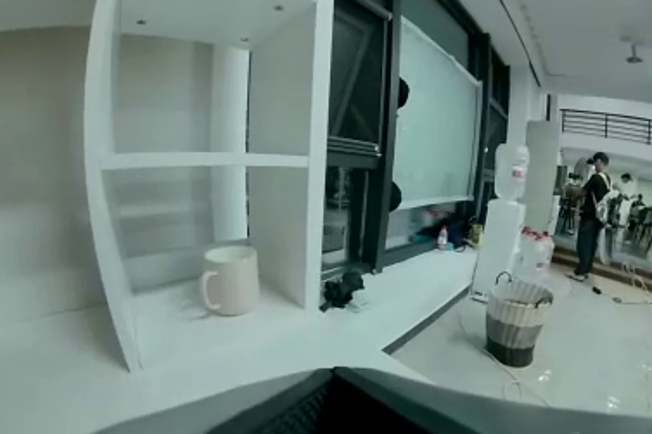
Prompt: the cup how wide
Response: roughly 3.4 in

